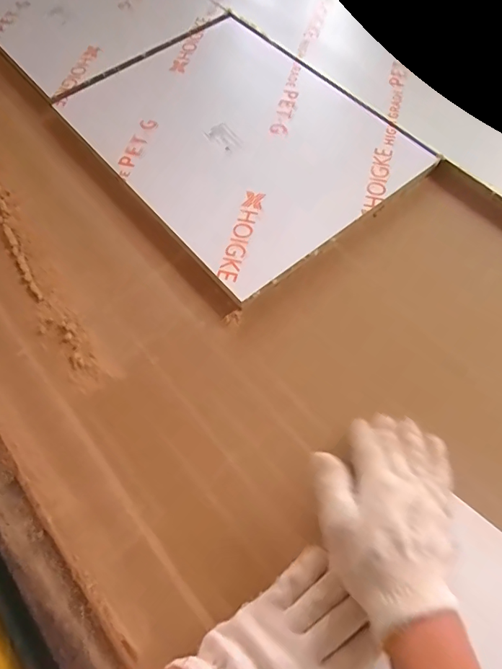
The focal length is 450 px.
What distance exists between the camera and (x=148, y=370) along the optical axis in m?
0.486

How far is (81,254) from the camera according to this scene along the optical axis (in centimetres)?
56.4

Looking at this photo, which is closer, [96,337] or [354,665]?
[354,665]

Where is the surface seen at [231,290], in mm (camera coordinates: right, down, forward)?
(-22, -51, 513)

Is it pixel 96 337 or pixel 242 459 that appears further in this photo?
pixel 96 337

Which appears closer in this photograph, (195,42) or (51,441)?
(51,441)

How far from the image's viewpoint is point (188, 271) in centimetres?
54.9

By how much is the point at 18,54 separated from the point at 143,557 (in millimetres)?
832

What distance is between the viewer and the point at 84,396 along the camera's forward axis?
1.575 feet

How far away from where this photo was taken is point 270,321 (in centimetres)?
51.0

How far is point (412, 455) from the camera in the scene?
40.4cm

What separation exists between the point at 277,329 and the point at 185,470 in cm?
18.0

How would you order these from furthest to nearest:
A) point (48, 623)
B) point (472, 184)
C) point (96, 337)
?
point (472, 184) > point (96, 337) > point (48, 623)

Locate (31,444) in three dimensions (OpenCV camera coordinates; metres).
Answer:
(-0.224, 0.112, 0.459)

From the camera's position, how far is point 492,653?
356 millimetres

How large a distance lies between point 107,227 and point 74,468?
0.300 meters

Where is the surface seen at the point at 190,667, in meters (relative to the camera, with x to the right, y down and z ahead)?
(-0.044, 0.242, 0.327)

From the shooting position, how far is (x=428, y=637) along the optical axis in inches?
10.88

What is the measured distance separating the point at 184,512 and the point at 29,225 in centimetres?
41.8

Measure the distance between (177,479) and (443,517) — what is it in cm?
24.3

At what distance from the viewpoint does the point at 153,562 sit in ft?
1.351

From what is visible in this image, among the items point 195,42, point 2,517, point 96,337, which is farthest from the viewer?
point 195,42

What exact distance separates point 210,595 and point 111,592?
3.47 inches
